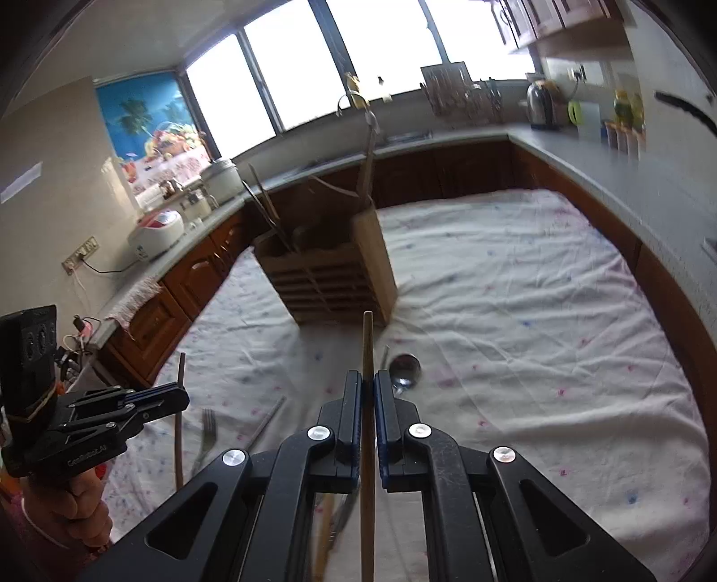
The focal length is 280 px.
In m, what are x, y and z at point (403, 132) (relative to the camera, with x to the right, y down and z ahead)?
(0.249, -1.119, 1.499)

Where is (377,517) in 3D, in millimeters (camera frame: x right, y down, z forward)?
(10, 170, 176)

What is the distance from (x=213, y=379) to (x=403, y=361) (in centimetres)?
28.9

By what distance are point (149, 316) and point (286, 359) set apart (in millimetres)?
922

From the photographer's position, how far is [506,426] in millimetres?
199

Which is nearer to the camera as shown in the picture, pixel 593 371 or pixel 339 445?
pixel 339 445

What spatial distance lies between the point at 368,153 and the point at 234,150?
2.323 m

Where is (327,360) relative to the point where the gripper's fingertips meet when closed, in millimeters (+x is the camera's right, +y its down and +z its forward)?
(-45, 28, 200)

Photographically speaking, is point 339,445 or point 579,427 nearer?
point 339,445

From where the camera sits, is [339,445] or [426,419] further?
[426,419]

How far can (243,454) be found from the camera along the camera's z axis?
6.2cm

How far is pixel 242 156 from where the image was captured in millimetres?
1844

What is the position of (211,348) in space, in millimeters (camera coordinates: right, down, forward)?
(-266, 73, 428)

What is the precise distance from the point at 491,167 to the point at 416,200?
1.337 feet

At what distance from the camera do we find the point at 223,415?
305 millimetres

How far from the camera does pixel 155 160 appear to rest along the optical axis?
4.483 feet

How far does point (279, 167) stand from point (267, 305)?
5.954 feet

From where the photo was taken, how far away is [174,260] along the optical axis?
1001 millimetres

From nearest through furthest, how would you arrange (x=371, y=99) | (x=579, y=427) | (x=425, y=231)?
(x=579, y=427), (x=425, y=231), (x=371, y=99)

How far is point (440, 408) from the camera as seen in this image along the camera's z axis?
0.237m

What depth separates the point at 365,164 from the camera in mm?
275

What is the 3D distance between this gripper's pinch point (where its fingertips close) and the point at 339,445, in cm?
5.7

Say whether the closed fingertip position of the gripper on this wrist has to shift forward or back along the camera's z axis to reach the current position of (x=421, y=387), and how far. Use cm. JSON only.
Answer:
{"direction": "forward", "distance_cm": 13.3}

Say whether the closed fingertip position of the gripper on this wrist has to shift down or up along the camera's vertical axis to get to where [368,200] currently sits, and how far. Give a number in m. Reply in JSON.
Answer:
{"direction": "up", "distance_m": 0.158}

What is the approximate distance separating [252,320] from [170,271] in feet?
2.795

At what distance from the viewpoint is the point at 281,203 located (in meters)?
1.381

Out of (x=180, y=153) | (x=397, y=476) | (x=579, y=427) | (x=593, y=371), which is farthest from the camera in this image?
(x=180, y=153)
